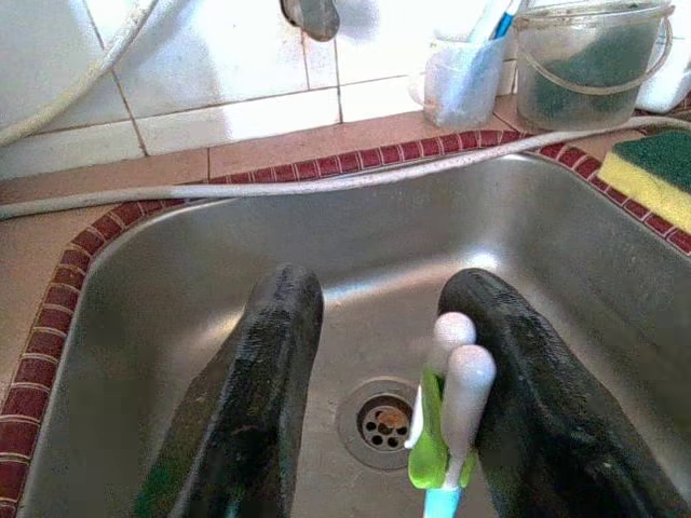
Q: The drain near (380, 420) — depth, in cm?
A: The camera is 37 centimetres from the drain near (380, 420).
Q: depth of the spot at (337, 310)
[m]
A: It's roughly 0.44 metres from the lens.
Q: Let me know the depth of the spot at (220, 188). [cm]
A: 35 centimetres.
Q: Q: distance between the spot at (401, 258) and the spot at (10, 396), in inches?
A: About 13 inches, straight-line.
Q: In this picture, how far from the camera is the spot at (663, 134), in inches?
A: Around 13 inches.
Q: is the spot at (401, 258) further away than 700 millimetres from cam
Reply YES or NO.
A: NO
